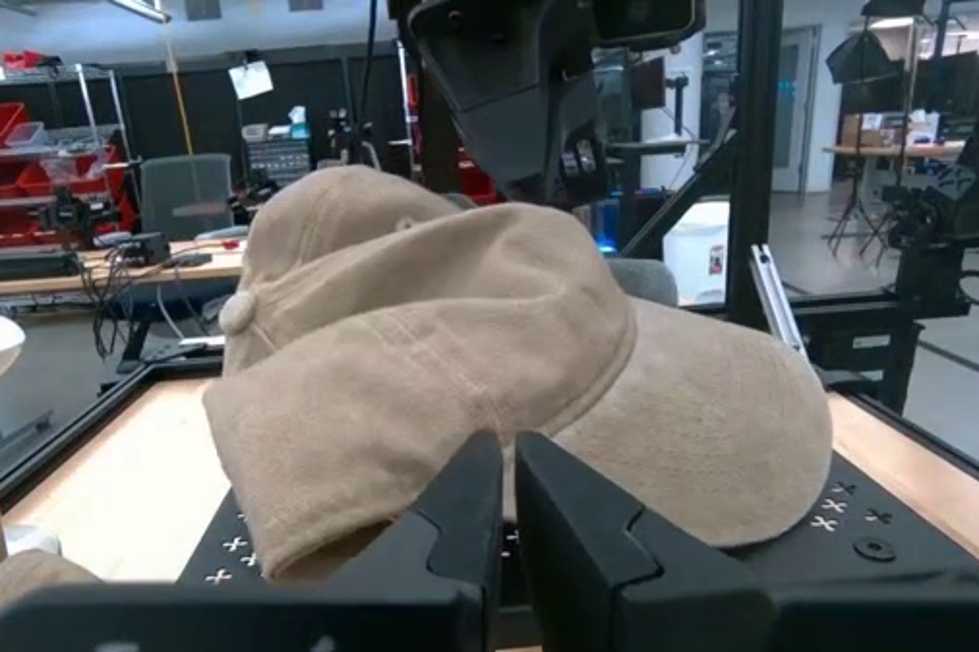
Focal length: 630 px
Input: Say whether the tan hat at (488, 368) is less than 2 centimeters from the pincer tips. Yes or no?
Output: No
